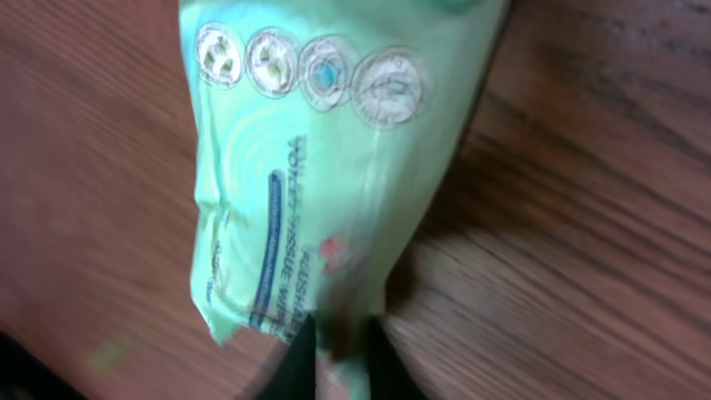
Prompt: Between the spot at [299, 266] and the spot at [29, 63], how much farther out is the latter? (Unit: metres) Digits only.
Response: 0.053

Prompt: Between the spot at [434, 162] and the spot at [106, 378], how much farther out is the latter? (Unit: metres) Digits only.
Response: 0.174

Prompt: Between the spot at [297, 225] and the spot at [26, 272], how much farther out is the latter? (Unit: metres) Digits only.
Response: 0.151

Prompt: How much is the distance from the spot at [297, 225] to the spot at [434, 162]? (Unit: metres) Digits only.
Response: 0.038

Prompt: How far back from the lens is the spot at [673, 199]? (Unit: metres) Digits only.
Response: 0.079

